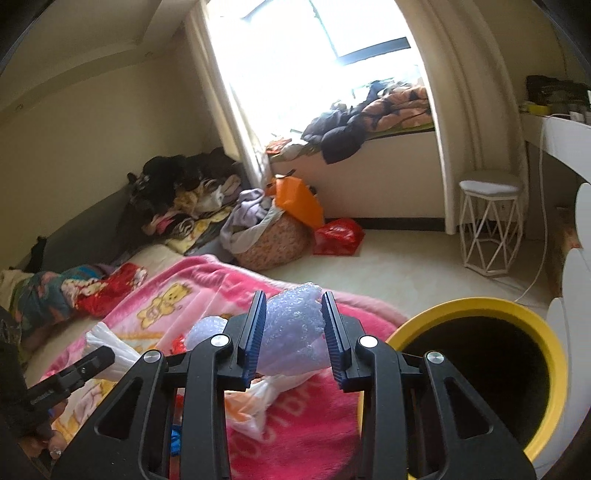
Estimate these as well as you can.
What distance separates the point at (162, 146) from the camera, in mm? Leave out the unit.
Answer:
2089
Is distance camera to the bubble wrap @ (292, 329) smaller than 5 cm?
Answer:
No.
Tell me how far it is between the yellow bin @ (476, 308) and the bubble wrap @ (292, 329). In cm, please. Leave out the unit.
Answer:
27.9
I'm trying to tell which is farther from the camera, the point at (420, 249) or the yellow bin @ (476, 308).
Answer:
point at (420, 249)
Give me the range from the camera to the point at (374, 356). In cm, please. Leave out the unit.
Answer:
6.8
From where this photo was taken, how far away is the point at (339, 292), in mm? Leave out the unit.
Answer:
422
